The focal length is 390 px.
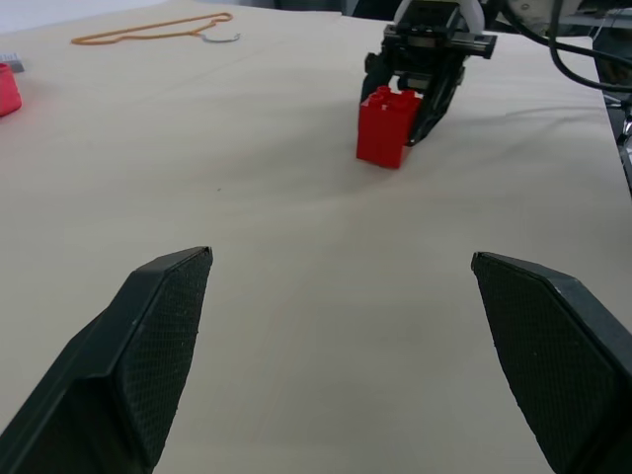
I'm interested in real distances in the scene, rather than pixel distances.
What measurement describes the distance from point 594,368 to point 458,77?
282 millimetres

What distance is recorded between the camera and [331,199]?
24.6 centimetres

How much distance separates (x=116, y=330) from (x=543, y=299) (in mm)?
76

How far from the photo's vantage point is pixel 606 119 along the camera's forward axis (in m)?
0.349

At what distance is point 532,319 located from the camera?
7.5cm

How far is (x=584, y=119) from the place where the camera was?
1.143 ft

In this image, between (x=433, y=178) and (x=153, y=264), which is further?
(x=433, y=178)

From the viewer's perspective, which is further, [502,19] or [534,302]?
[502,19]

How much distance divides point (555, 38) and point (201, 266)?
1.242 ft

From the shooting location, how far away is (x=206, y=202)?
24.5 centimetres

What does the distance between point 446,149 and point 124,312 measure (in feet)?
0.921

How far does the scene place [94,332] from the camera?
62 mm

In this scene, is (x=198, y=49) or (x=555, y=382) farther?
(x=198, y=49)

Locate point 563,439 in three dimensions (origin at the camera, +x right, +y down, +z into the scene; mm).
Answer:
(42, 34, 66)

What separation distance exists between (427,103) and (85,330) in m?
0.270

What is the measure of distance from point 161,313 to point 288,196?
0.186 metres

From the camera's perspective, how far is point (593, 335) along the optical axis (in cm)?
6.2

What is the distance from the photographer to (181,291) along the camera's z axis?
79 millimetres

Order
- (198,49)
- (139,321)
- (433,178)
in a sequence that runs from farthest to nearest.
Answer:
(198,49)
(433,178)
(139,321)

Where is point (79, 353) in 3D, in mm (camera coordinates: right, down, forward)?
(-36, 18, 59)

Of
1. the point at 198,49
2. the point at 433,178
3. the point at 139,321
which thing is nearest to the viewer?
the point at 139,321

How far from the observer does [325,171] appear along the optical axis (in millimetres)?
275

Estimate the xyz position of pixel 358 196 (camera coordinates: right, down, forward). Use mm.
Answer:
(28, -27, 250)
